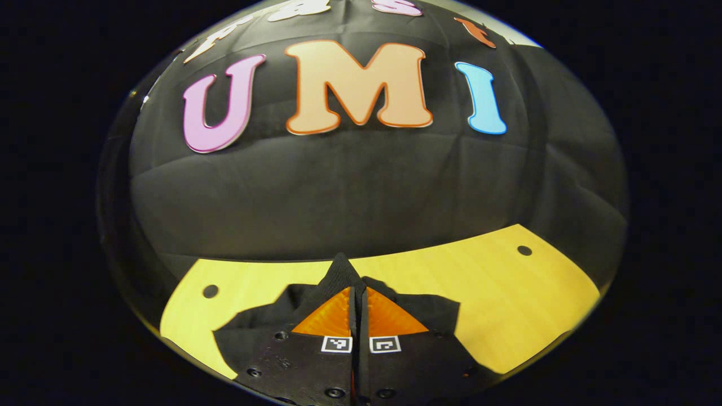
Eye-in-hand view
Operator: Check which of the spot at pixel x=485, y=310 and the spot at pixel x=351, y=211 is farther from the camera.
Robot: the spot at pixel x=351, y=211
Operator: Check which of the spot at pixel x=331, y=336 and the spot at pixel x=366, y=259 is farther from the camera.
Robot: the spot at pixel x=366, y=259
Operator: Check which of the spot at pixel x=242, y=235 and the spot at pixel x=396, y=87 is farther from the camera.
Robot: the spot at pixel x=242, y=235
Operator: Would you say the spot at pixel x=390, y=109 lies more than 20 centimeters from where the camera is?
Robot: yes
Operator: How much distance lies between the spot at pixel x=485, y=310 and the spot at pixel x=390, y=109, point to point?
Robot: 52.9 centimeters
Operator: How far from the spot at pixel x=242, y=235 is the spot at pixel x=396, y=87?
Robot: 57.7 centimeters
